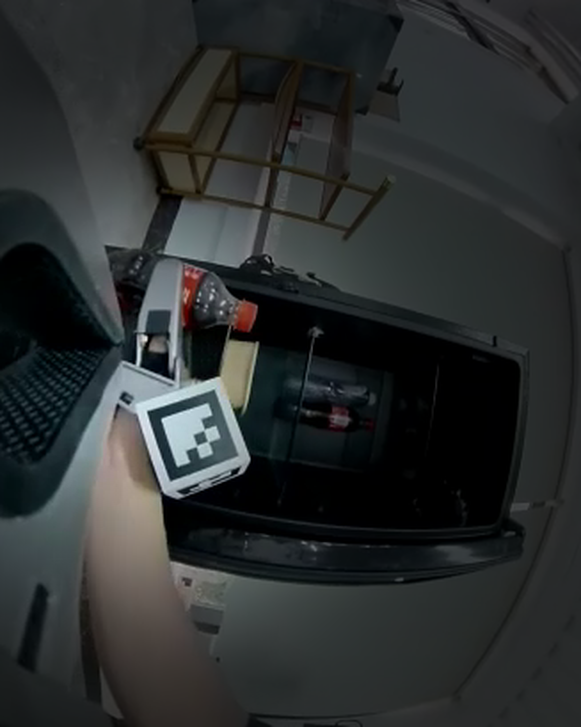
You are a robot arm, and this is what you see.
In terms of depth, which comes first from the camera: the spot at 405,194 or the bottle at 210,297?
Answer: the bottle at 210,297
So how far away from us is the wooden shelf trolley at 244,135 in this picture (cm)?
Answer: about 98.1 cm
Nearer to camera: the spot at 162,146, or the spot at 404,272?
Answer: the spot at 162,146
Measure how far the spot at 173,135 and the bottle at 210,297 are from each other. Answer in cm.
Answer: about 80.2 cm
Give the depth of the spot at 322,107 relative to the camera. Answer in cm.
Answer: about 100.3 cm
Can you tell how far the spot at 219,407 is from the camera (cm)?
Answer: about 18.8 cm
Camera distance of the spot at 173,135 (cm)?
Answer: about 62.1 cm
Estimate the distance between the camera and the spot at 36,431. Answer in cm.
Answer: about 5.2 cm
